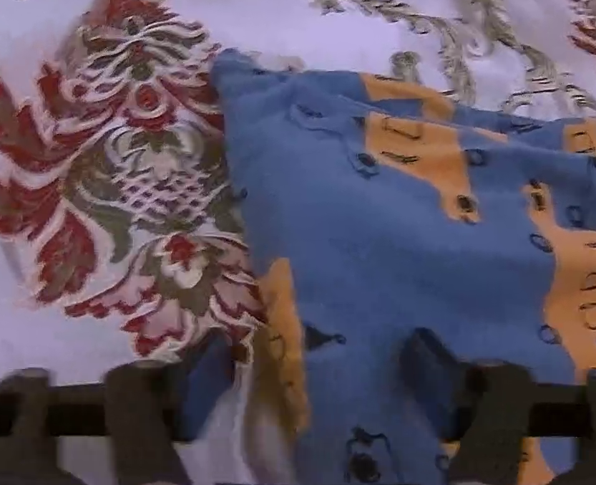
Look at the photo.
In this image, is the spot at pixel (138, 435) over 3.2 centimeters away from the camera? Yes.
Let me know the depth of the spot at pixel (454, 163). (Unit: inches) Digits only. 7.9
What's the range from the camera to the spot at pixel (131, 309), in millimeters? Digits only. 166
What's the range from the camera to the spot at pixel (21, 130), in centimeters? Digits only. 18.5
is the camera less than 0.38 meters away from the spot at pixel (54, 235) Yes.
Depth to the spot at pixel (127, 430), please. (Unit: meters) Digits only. 0.077
